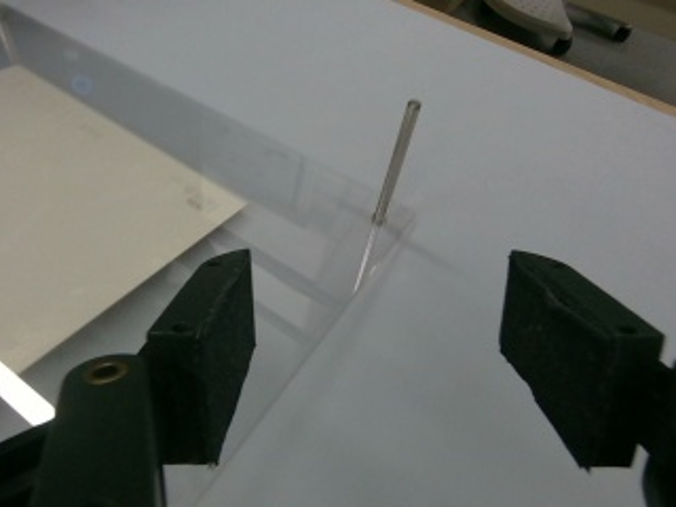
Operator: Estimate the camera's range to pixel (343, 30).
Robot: Around 36.2 cm.
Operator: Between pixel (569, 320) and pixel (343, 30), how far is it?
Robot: Around 34.3 cm.
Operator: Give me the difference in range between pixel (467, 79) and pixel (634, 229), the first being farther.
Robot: Around 7.8 cm.
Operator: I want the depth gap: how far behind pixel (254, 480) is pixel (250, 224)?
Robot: Around 7.0 cm.
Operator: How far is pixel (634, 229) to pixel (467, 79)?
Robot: Around 15.8 cm.
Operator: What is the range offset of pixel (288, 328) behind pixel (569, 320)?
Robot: Around 12.0 cm.
